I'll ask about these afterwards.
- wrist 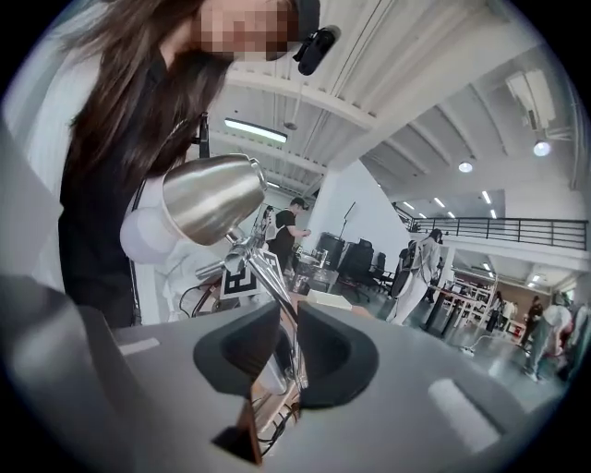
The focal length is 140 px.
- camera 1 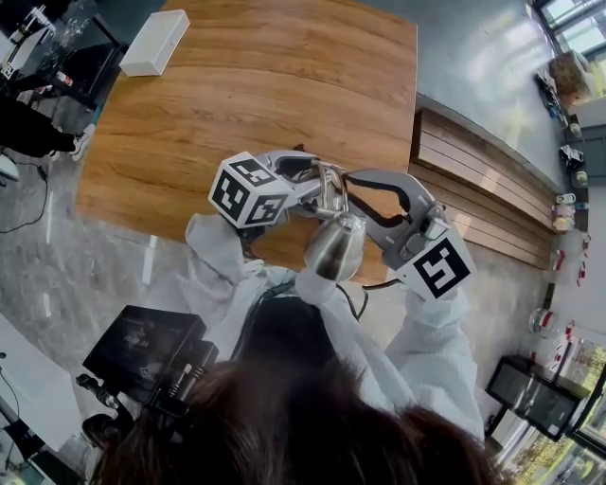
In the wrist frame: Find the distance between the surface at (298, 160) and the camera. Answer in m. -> Estimated at 3.21 m.
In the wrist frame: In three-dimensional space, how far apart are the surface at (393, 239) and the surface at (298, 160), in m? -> They're about 3.86 m apart.
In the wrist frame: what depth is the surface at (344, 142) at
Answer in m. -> The camera is 2.15 m from the surface at (344, 142).
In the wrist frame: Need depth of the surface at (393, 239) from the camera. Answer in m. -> About 4.04 m from the camera.
